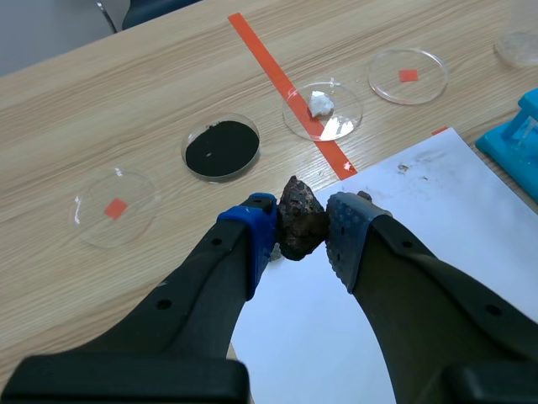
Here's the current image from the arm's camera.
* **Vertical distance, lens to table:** 12 inches
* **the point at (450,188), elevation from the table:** 0 inches
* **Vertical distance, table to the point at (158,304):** 9 inches
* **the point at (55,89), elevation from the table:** 0 inches
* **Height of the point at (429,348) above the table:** 8 inches
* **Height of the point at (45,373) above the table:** 9 inches
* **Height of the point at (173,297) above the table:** 9 inches
